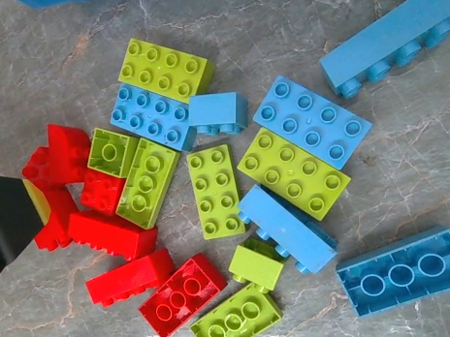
**Question:** After a 90-degree counterclockwise rotation of the image, is the red lego at column 147, row 272 positioned below or above the light blue brick at column 280, row 222?
**Answer:** Below.

**Question:** If this photo were mirrored left-to-right, would the red lego at column 147, row 272 appear on the right or left of the light blue brick at column 280, row 222?
**Answer:** Right.

